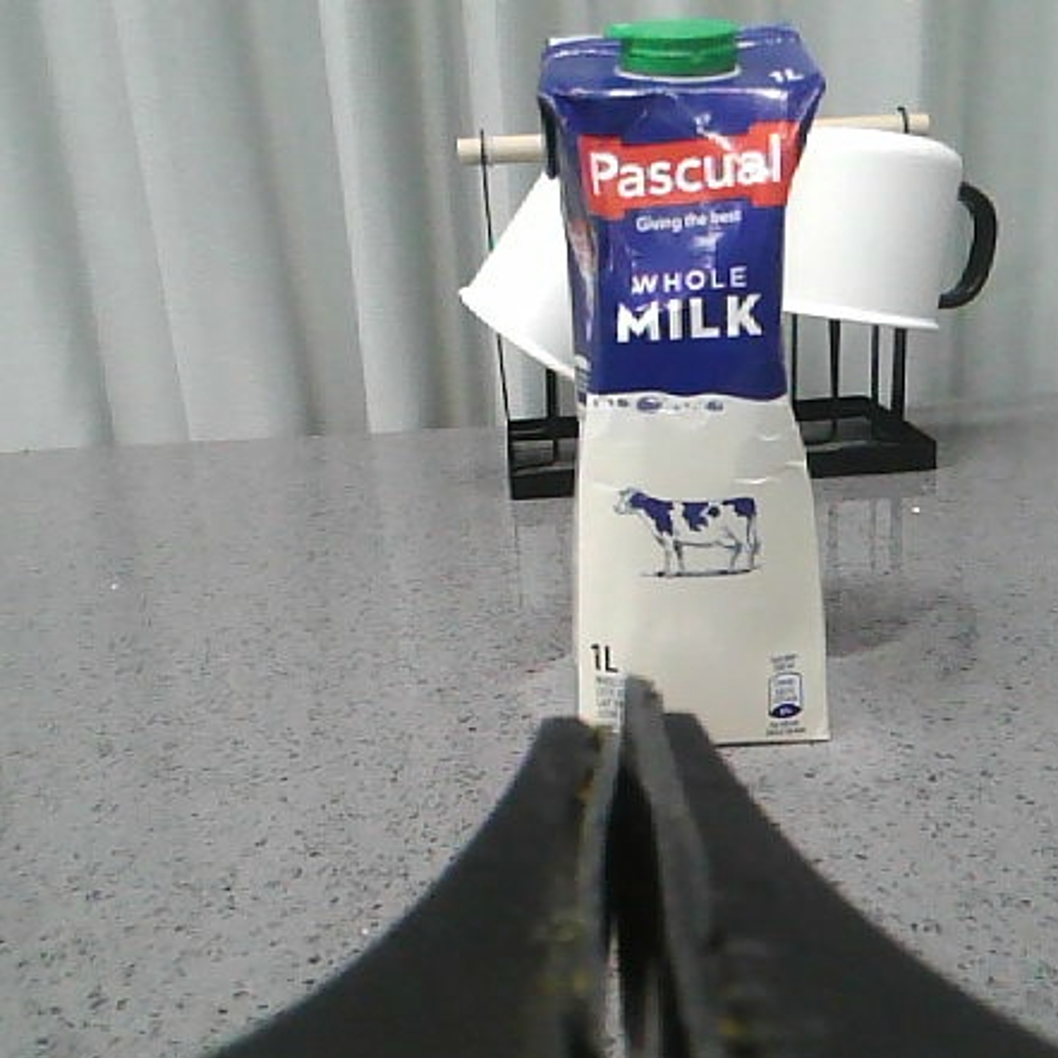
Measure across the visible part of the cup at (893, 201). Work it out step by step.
Real span ≈ 8.7 cm
Opposite edges: (878, 324), (902, 134)
Span in pixels = √((902 − 878)² + (324 − 134)²) = 192 px
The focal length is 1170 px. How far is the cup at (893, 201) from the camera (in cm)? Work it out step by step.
Distance from the camera = focal length × real span ÷ span in pixels = 1170 × 8.7 ÷ 192 = 53.0 cm
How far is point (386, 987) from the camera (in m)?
0.063
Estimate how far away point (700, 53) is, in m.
0.295
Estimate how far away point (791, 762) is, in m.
0.338
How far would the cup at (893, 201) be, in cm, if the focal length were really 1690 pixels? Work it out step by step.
Distance from the camera = focal length × real span ÷ span in pixels = 1690 × 8.7 ÷ 192 = 76.6 cm
